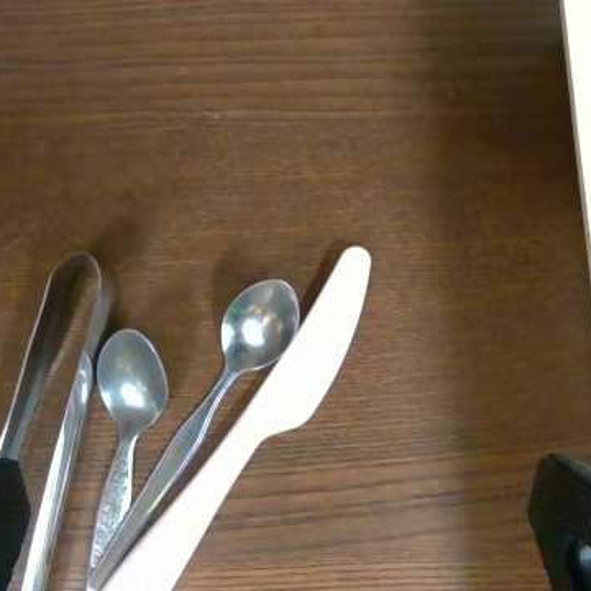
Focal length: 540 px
Q: Along the approach direction, how far is the spoon at (133, 380) past the fingertips?
A: 3.6 in
Q: fingertips to the white knife under 7 in?
A: Yep
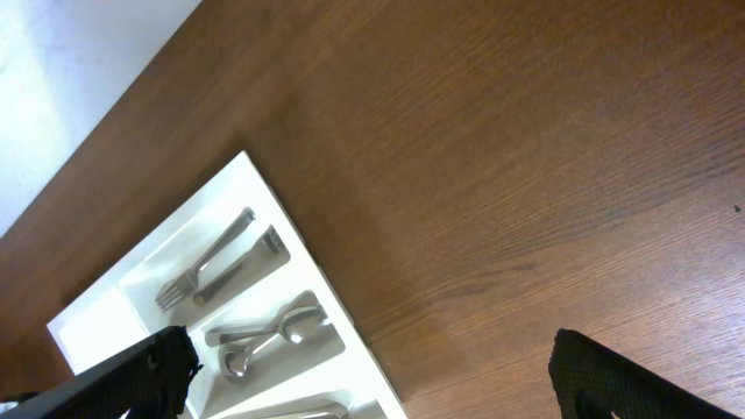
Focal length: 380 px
Q: Along the approach direction, how far is the metal cutlery handle at (245, 219) past the fingertips?
A: 12.3 in
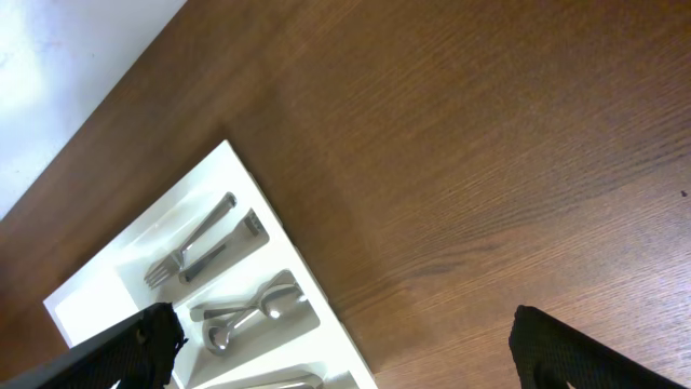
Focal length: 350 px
Q: Along the approach direction, how far is the metal cutlery handle at (227, 204) past the fingertips?
A: 12.3 in
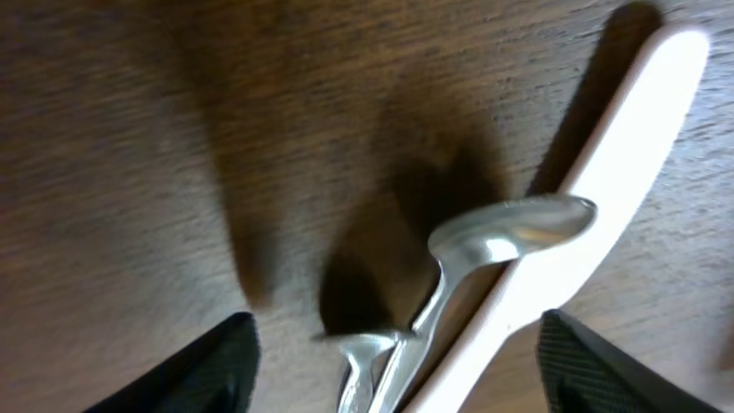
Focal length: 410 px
Q: Along the approach direction, how far is the white utensil handle at (627, 149) past the fingertips?
A: 0.4 in
